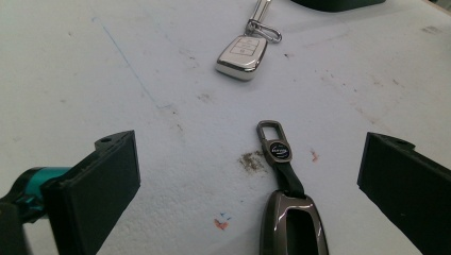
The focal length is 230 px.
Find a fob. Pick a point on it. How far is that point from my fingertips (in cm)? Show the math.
Where the fingertips would meet: pixel (245, 142), depth: about 11.4 cm
Fob: pixel (238, 61), depth: about 22.5 cm
Ahead = object depth - fingertip depth = 22.5 - 11.4 = 11.1 cm
Right of the fingertips: about 0.3 cm
Down from the fingertips: about -7.2 cm
Distance = sqrt(ahead^2 + right^2 + down^2) = sqrt(11.1^2 + 0.3^2 + (-7.2)^2) = 13.2 cm
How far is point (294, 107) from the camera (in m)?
0.225
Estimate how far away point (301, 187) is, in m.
0.157
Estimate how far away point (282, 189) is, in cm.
16.2
